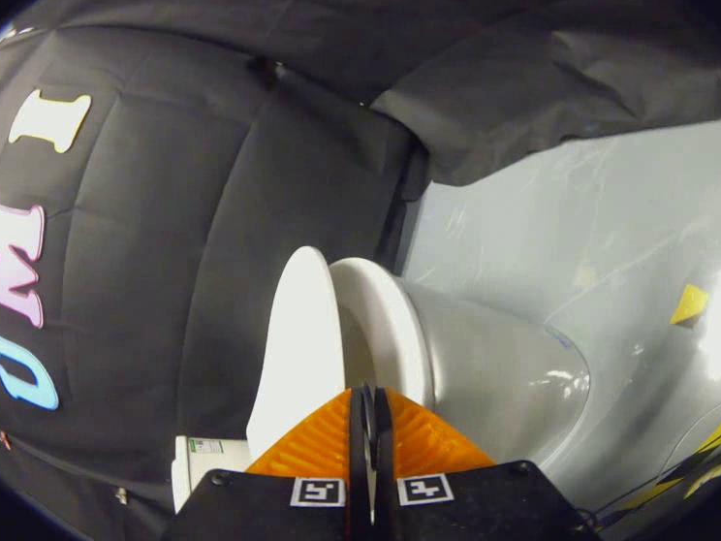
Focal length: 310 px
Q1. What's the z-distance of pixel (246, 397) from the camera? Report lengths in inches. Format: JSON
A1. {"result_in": 36.4}

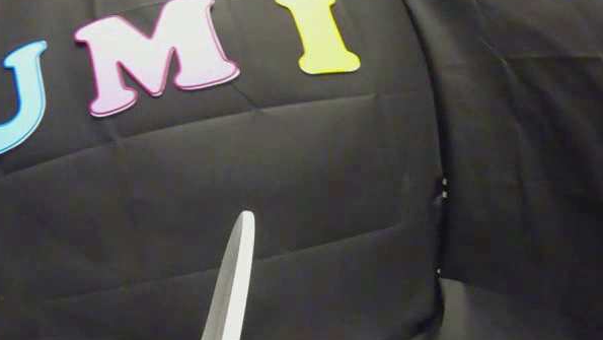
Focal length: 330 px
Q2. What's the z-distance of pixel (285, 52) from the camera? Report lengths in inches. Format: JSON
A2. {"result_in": 31.7}

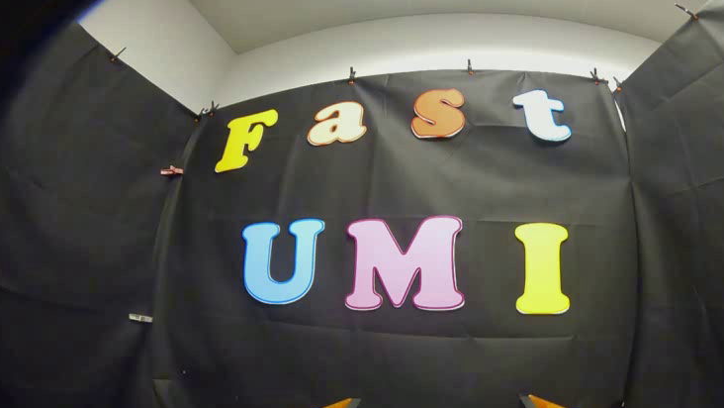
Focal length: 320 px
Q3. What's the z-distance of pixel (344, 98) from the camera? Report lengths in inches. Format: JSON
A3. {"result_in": 49.2}

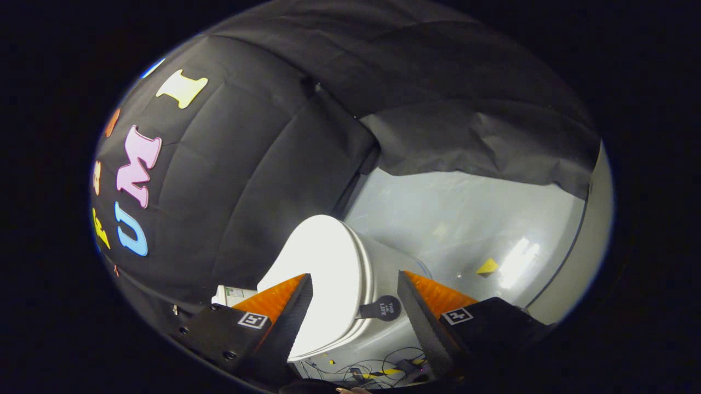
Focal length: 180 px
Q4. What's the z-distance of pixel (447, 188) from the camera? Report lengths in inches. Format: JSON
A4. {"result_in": 27.5}

